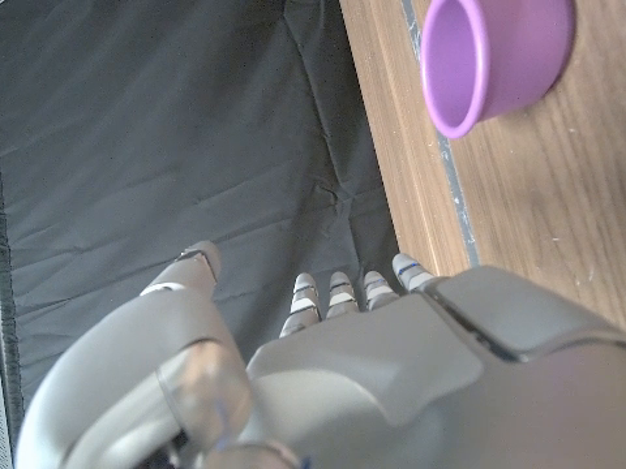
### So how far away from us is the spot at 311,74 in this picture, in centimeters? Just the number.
58

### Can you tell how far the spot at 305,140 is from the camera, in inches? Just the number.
22

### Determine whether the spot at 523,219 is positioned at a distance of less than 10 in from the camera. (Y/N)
Y

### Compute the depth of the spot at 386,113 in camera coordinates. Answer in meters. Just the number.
0.41

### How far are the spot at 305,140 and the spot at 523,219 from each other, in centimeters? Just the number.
44

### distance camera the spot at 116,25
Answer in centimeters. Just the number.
65

